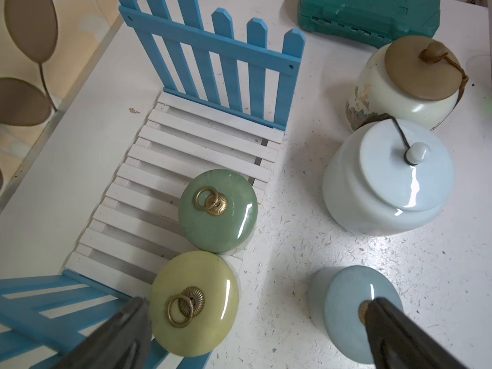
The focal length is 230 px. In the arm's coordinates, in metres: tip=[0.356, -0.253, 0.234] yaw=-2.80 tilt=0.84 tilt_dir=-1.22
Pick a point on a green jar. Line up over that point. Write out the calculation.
Green jar: at (218, 204)
Spot straight below the gripper: (261, 286)
Offset right in the picture ≈ -0.040 m
Offset up in the picture ≈ 0.072 m
Picture right, in the arm's axes = (cos(yaw), sin(yaw)) = (cos(-2.80), sin(-2.80)) = (-0.942, -0.335)
Picture up, in the arm's axes = (-sin(yaw), cos(yaw)) = (0.335, -0.942)
Move = offset right * picture right + offset up * picture up = -0.040 * (-0.942, -0.335) + 0.072 * (0.335, -0.942) = (0.062, -0.054) m
Goal = tip + move = (0.356, -0.253) + (0.062, -0.054) = (0.418, -0.307) m
Distance to move = sqrt(0.062^2 + (-0.054)^2) = 0.082 m
Lined up already (within 0.02 m)? 0.082 >= 0.02, so no
